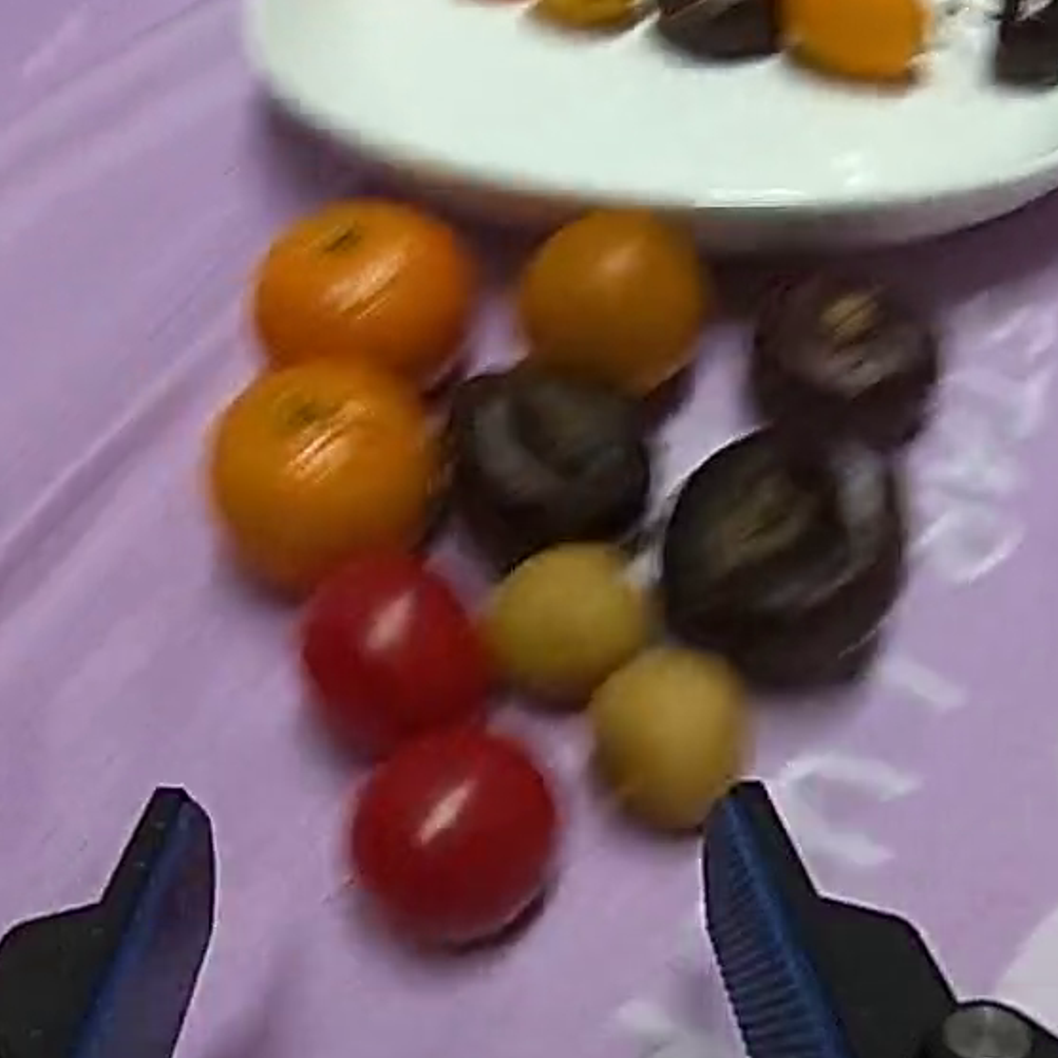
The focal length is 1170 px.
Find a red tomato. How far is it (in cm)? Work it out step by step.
Position in the image: (456, 817)
Edges: (374, 899), (542, 773)
Apparent span = sqrt((542 - 374)**2 + (899 - 773)**2) = 210 px
Physical span ~ 2.8 cm
Distance from the camera = focal length * physical span / apparent span = 1170 * 2.8 / 210 = 15.6 cm
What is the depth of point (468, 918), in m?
0.151
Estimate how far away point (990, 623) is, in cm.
18.8
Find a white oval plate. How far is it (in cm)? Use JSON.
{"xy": [487, 105], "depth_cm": 30.1}
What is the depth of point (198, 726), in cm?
19.1
